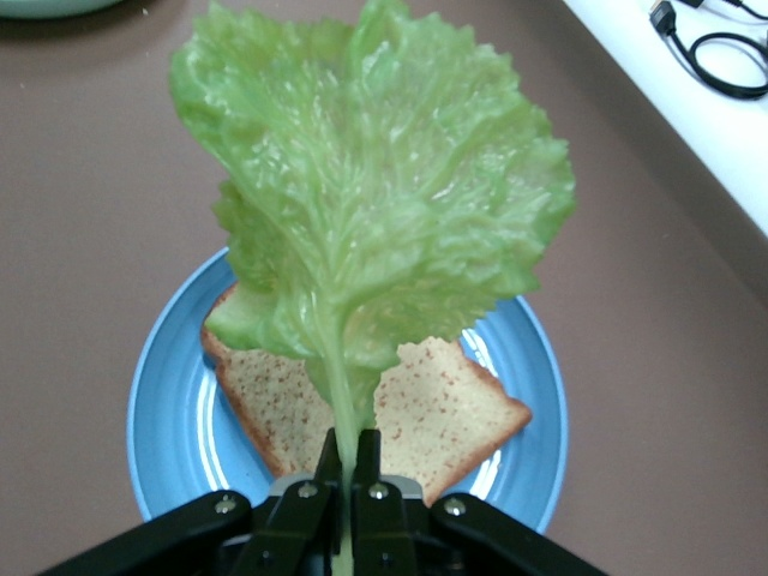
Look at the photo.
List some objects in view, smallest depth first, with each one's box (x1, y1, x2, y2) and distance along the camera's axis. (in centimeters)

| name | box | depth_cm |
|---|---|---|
| blue plate | [127, 250, 568, 533] | 20.5 |
| bread slice | [202, 328, 532, 505] | 21.4 |

